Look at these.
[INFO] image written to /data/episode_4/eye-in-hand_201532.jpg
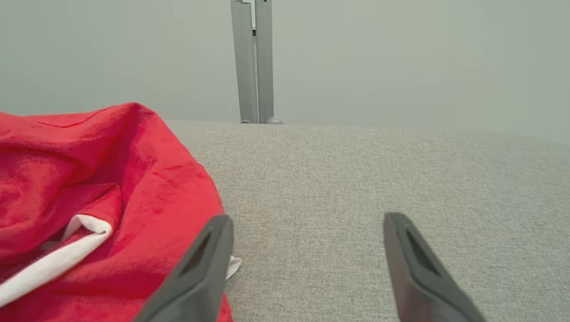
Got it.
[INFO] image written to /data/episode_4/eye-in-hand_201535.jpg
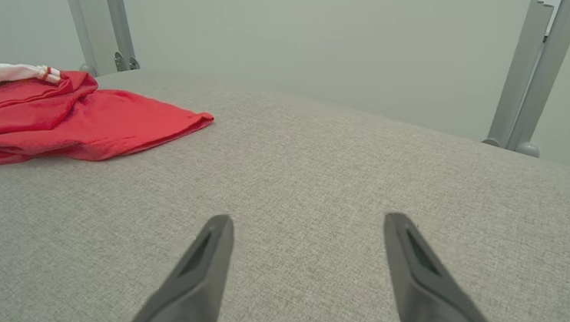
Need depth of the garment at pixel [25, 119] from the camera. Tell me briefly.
Estimated at 14.9 inches.
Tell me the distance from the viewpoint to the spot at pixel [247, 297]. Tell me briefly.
The spot at pixel [247, 297] sits about 8.1 inches away.
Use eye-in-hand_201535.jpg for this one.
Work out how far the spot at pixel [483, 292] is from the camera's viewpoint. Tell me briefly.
Approximately 8.1 inches.
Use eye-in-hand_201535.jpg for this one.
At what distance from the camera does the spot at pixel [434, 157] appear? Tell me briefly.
Its depth is about 13.5 inches.
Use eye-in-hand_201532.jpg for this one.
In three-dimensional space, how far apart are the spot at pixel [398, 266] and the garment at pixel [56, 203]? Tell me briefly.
~8.1 inches
